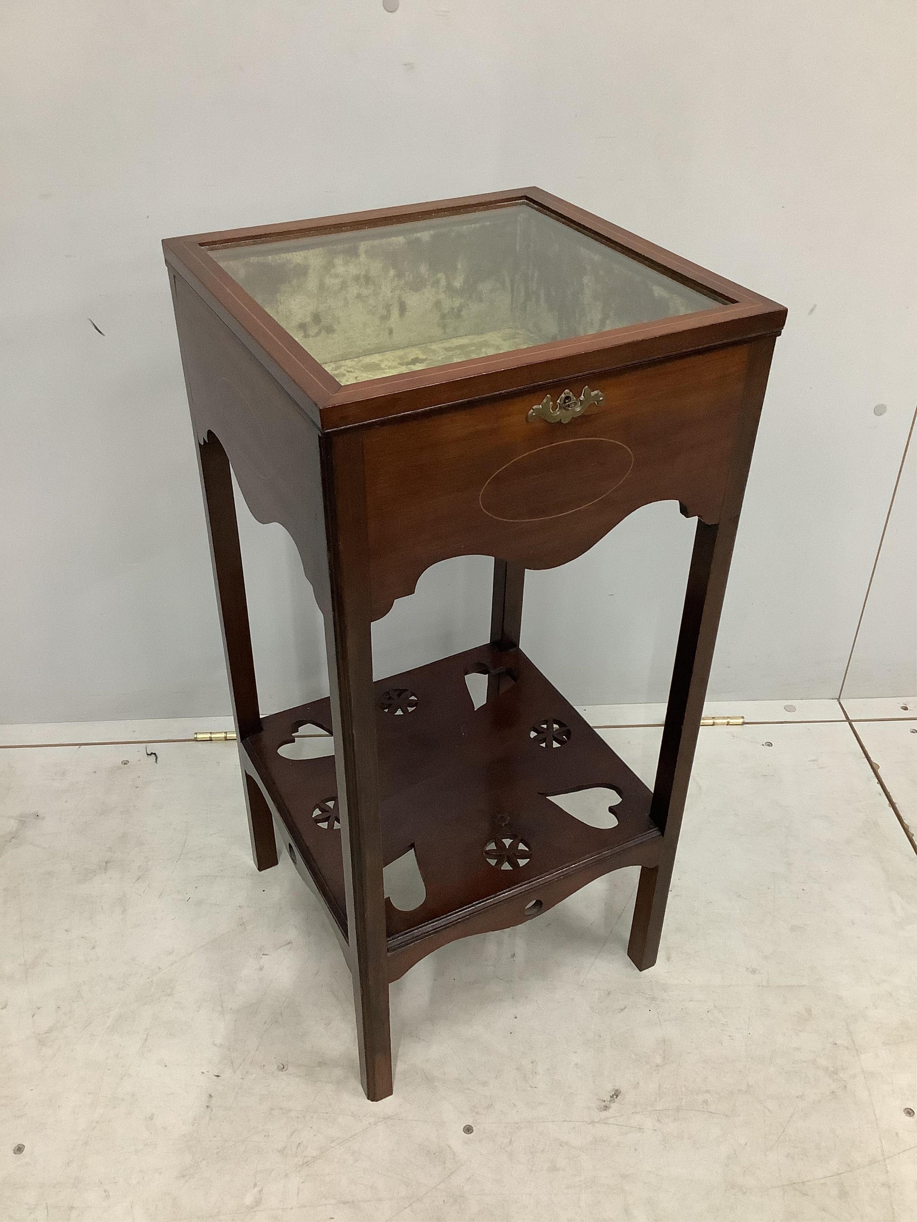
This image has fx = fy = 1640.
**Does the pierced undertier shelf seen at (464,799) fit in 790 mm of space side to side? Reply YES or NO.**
YES.

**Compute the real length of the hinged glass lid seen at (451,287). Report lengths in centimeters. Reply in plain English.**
The span of the hinged glass lid seen at (451,287) along its longest direction is 45 cm.

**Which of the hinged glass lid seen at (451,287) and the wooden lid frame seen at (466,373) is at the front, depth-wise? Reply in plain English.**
Weighing the hinged glass lid seen at (451,287) against the wooden lid frame seen at (466,373) for camera distance, the nearer is the wooden lid frame.

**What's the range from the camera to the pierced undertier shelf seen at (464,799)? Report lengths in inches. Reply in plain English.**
The depth of the pierced undertier shelf seen at (464,799) is 72 in.

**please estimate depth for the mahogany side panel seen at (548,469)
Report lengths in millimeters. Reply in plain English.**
The mahogany side panel seen at (548,469) appears at a camera distance of 1395 mm.

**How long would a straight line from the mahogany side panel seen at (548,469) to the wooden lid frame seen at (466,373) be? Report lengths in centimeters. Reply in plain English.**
The vector from the mahogany side panel seen at (548,469) to the wooden lid frame seen at (466,373) has a length of 13 cm.

